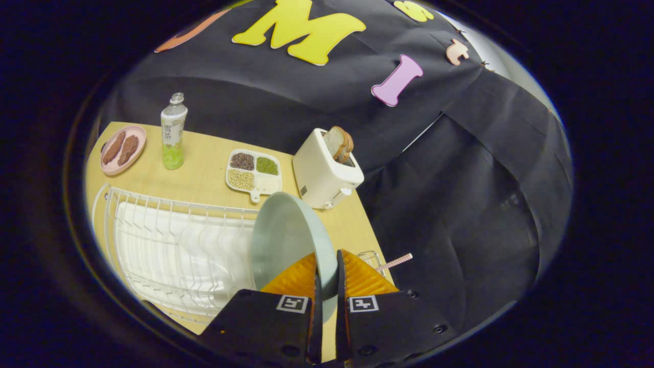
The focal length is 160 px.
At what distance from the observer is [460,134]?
2.089ft

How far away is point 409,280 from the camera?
2.267 feet

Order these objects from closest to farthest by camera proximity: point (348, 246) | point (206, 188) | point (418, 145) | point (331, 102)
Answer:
1. point (206, 188)
2. point (348, 246)
3. point (331, 102)
4. point (418, 145)

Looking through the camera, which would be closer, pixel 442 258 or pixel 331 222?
pixel 331 222

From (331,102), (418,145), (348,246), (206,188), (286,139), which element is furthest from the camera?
(418,145)

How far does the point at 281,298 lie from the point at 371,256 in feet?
1.669

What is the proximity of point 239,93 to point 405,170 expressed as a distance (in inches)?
36.16

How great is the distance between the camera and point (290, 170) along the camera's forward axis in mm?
571

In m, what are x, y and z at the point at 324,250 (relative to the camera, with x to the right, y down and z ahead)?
(-0.006, 0.054, 0.118)

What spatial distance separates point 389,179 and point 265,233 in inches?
33.96

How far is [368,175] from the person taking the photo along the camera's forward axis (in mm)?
1025

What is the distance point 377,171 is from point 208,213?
94.6cm

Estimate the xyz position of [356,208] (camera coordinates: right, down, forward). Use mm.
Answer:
(97, 90, 640)

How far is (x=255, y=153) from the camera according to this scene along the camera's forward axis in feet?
1.686

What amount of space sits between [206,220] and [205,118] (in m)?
0.424

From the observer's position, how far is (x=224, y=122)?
1.484 feet

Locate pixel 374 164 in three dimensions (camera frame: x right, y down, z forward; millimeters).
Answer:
(253, -164, 954)

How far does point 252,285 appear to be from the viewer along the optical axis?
24.5 cm

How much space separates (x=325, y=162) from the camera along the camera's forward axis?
42.4cm

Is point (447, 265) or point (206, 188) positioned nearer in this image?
point (206, 188)

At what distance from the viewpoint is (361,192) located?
110.4cm

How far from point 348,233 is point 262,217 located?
0.351 meters

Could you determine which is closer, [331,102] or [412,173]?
[331,102]
